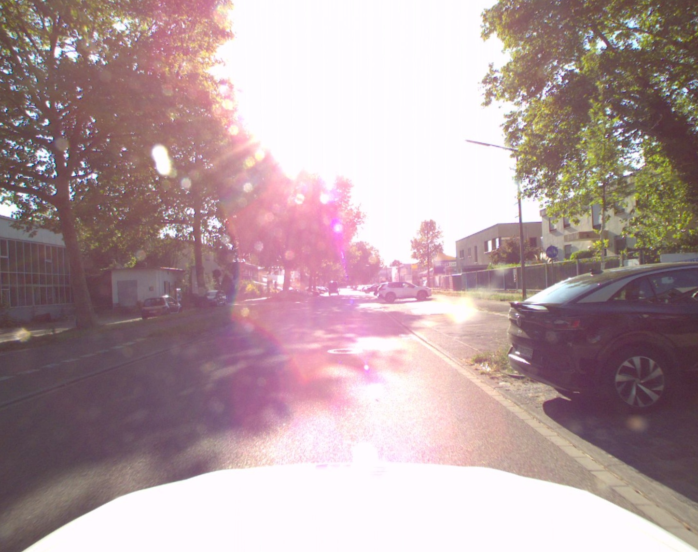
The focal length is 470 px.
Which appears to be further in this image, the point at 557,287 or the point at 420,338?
the point at 420,338

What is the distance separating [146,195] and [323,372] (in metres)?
24.4

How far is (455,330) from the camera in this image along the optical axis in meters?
15.1

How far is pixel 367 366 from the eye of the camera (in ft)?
29.7

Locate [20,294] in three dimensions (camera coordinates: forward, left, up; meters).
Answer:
(36.33, 25.63, -1.49)

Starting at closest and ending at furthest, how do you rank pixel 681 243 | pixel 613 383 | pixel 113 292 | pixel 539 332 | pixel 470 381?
pixel 613 383 < pixel 539 332 < pixel 470 381 < pixel 681 243 < pixel 113 292

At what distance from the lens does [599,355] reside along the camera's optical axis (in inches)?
202

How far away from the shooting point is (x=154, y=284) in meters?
40.7

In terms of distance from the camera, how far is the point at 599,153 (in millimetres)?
8027

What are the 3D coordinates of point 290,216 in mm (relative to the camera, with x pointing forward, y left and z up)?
(52800, 6629, 6601)

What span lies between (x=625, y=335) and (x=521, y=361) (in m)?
1.23

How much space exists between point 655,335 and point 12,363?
41.3 feet

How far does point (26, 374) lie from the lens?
9661mm

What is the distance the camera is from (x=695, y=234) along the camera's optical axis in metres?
21.8

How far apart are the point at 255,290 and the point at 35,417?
6913cm

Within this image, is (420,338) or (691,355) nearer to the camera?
(691,355)

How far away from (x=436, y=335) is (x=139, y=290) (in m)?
33.9

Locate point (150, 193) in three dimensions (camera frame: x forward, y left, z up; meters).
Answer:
(28.34, 12.02, 4.87)

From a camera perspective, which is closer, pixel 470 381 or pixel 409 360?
pixel 470 381

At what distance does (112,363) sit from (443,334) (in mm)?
8928

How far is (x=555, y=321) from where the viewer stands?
535cm

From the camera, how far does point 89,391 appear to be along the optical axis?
8037 mm

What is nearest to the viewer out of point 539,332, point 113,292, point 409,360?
point 539,332
